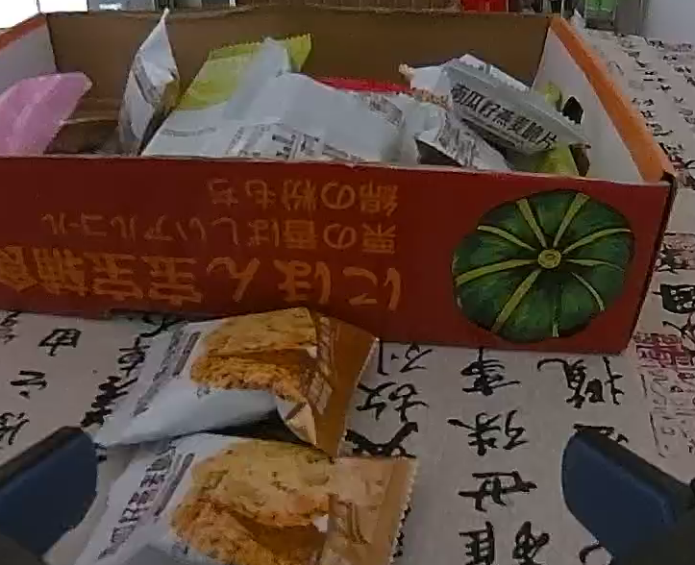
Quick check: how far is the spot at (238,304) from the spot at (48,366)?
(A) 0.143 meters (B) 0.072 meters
(B)

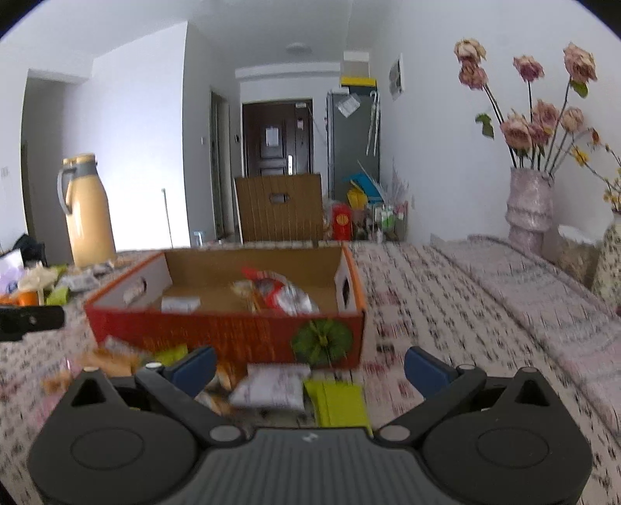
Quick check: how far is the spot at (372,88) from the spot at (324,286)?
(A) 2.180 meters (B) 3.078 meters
(B)

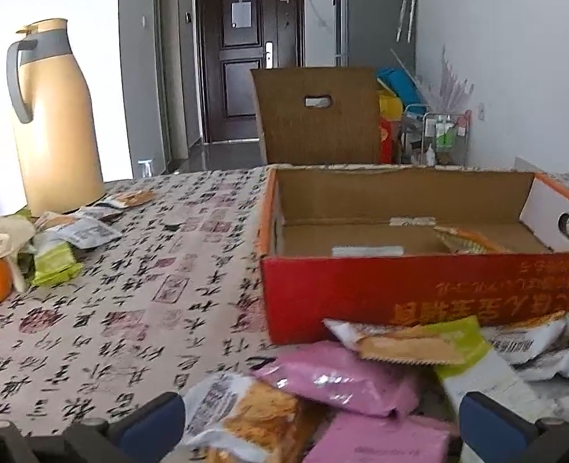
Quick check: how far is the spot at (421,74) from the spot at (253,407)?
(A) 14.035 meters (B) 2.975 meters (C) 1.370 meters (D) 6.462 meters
(B)

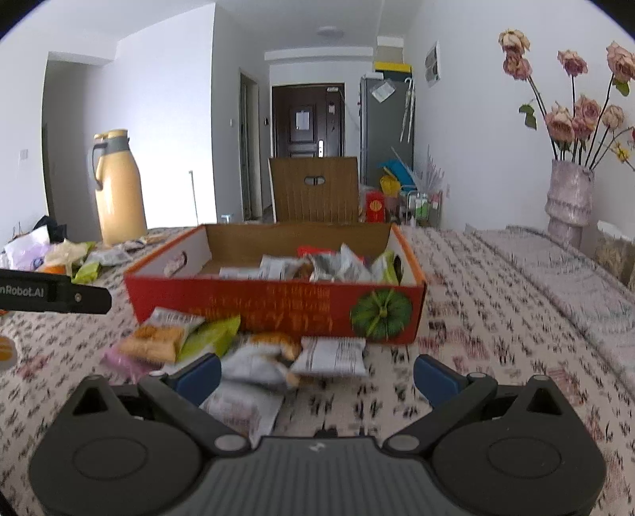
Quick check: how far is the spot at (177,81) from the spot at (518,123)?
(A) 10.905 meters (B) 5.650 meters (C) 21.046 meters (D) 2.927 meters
(D)

